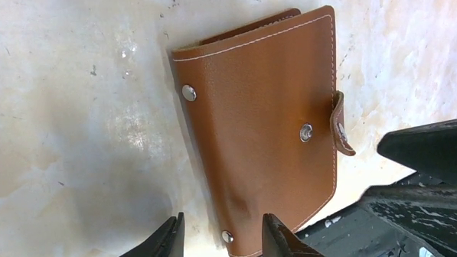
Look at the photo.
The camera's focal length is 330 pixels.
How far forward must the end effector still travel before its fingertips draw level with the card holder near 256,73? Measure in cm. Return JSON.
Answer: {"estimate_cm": 3.6}
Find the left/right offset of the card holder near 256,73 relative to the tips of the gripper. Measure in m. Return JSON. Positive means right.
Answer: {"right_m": 0.013}
